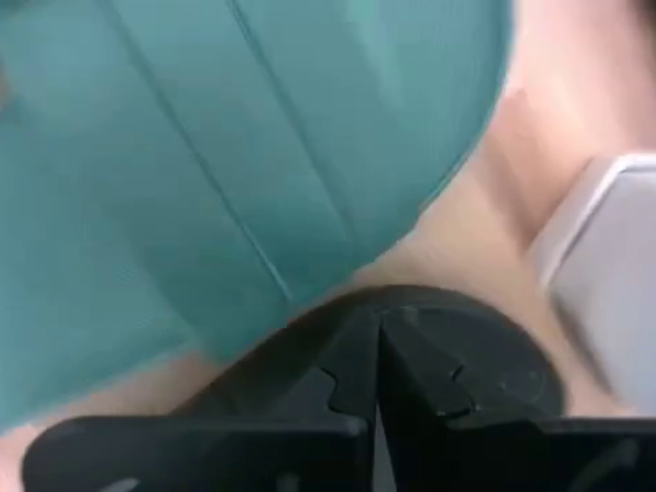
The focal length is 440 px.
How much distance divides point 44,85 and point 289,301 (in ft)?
0.293

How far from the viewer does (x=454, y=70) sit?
0.145 meters

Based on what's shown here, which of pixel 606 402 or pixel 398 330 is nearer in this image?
pixel 398 330

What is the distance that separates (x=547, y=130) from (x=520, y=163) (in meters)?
0.020

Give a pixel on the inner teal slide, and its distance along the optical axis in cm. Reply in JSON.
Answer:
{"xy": [196, 178], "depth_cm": 12.2}

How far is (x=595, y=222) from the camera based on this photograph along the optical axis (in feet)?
0.638

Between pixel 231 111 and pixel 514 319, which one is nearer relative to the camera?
pixel 231 111

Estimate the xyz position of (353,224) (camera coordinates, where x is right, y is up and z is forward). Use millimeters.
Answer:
(8, 7, 140)

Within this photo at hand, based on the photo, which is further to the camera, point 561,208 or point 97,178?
point 561,208

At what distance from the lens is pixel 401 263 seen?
0.586ft

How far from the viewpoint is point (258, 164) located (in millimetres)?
125

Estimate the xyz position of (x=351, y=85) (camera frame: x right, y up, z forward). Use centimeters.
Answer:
(0.7, 4.7, 13.1)

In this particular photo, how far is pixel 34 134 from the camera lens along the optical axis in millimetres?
128

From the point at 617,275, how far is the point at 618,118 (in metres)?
0.093

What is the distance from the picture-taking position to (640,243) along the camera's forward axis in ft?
0.536

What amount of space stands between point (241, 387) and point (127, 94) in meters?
0.106

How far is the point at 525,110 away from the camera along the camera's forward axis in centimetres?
21.1

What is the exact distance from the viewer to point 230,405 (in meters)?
0.163
